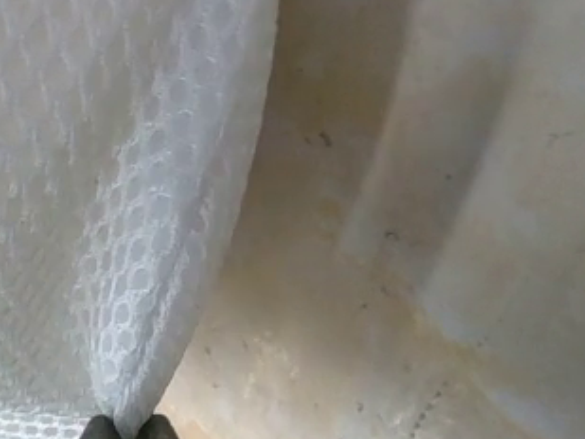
The 3D distance between the spot at pixel column 472, row 332 and the spot at pixel column 425, row 267 comes to 1.3 cm.
In this image, the depth of the spot at pixel column 425, row 267 is roughly 14.0 cm.
From the viewpoint of this photo, the spot at pixel column 443, row 267 is 13.7 cm away.
Judging by eye, the spot at pixel column 453, row 371 is 13.9 cm from the camera.
Relative to the camera, the spot at pixel column 472, row 332 sits at a depth of 13.4 cm.
Measured in 3D, the distance from the spot at pixel column 493, row 89 to the spot at pixel column 453, row 371 is 4.5 cm.
The spot at pixel column 525, row 383 and the spot at pixel column 443, row 267 sit about 2.2 cm from each other.
From the viewpoint of this photo, the spot at pixel column 493, row 89 is 12.5 cm away.
